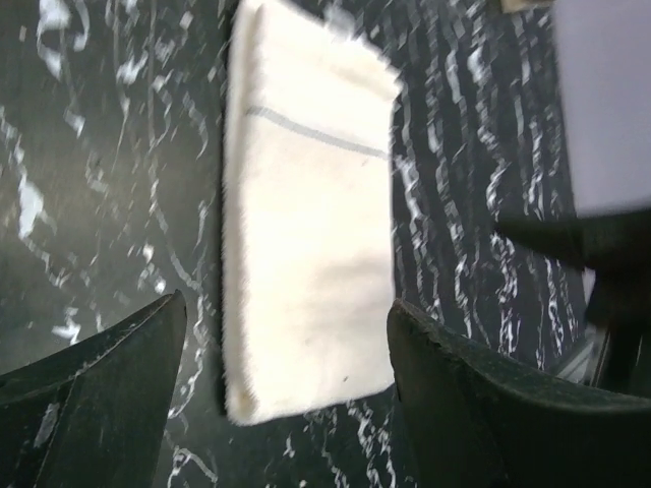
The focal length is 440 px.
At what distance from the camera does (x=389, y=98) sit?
386 mm

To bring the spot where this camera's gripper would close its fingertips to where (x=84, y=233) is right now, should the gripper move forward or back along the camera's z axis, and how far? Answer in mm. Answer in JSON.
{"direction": "forward", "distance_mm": 88}

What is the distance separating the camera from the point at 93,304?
0.239 m

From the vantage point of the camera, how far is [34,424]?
0.059 m

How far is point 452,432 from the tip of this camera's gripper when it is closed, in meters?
0.074

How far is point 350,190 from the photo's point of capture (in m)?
0.357

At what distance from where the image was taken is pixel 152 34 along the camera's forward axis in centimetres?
26.5

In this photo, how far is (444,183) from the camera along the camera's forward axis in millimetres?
473

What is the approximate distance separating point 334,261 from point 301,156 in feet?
0.278

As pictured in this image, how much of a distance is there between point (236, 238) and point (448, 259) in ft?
0.882

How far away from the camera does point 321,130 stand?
334 mm

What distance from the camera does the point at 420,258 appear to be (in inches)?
17.51

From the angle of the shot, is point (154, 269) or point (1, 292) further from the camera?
point (154, 269)

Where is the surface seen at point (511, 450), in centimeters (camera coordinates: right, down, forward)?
(2.7, 3.0, 6.5)

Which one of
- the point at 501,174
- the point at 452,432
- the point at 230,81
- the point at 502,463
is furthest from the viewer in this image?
the point at 501,174

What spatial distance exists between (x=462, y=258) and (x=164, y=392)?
16.66 inches

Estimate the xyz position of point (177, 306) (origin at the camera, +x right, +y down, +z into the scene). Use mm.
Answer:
(-47, 20, 136)

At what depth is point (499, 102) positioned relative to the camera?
0.557m

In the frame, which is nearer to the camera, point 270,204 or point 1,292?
point 1,292

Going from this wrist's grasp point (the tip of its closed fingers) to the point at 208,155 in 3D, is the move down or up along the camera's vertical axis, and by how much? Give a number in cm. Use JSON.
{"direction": "up", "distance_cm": 8.0}

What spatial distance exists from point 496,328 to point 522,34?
0.387 m

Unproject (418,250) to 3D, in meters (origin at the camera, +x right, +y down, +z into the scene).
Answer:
(0.091, 0.007, 0.443)

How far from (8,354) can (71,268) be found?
0.053 metres

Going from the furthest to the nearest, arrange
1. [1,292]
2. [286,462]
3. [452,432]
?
[286,462], [1,292], [452,432]

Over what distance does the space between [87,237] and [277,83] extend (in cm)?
15.9

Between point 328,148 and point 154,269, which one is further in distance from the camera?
point 328,148

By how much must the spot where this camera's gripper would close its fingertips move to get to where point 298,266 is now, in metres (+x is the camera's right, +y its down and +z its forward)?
(-0.006, -0.004, 0.170)
